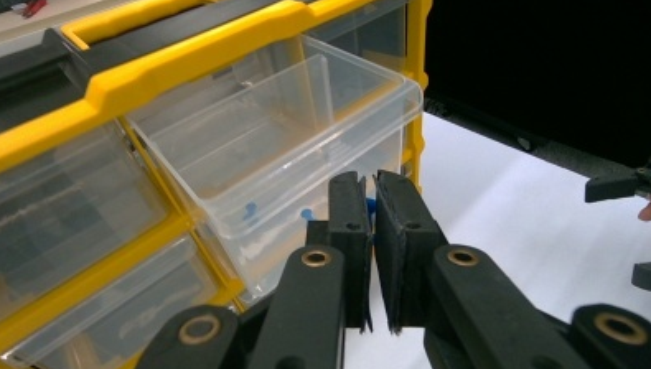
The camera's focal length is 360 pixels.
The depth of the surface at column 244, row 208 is 13.4 centimetres.
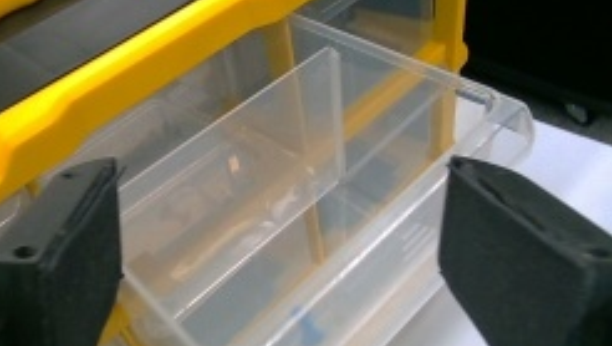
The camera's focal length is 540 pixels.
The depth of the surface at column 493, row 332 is 9.4 centimetres.
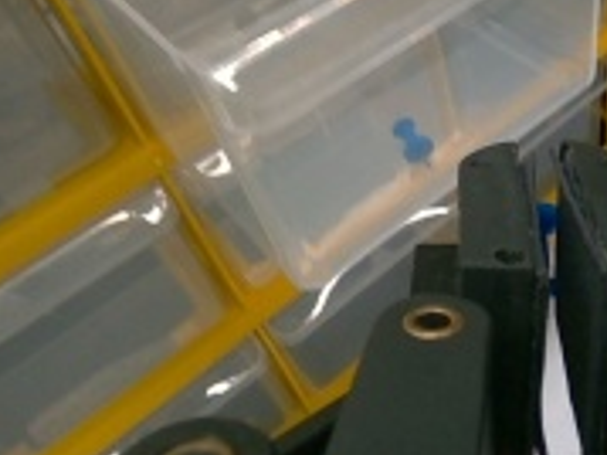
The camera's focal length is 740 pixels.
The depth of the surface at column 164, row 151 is 25.0 centimetres.
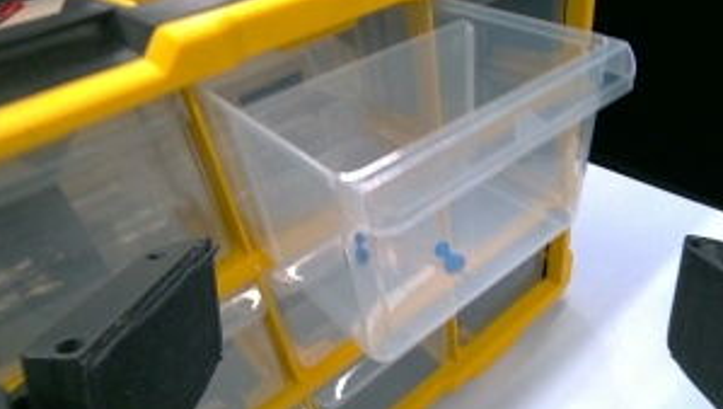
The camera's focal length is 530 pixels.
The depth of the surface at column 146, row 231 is 20.6 centimetres.
